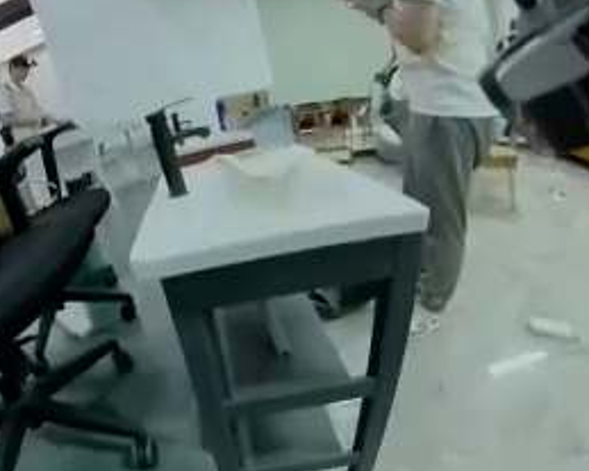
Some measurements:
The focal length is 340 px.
From where the picture was taken, the table seen at [280, 226] is about 19.4 inches away.
Between the spot at pixel [196, 112] and the spot at pixel [10, 164], the lens is nearest to the spot at pixel [10, 164].
The camera sees the spot at pixel [144, 130] at a depth of 149.6 inches.
Seen from the camera, the spot at pixel [396, 342] lies at a depth of 24.1 inches.
The nearer to the camera, of the spot at pixel [137, 180] and the spot at pixel [205, 412], is the spot at pixel [205, 412].
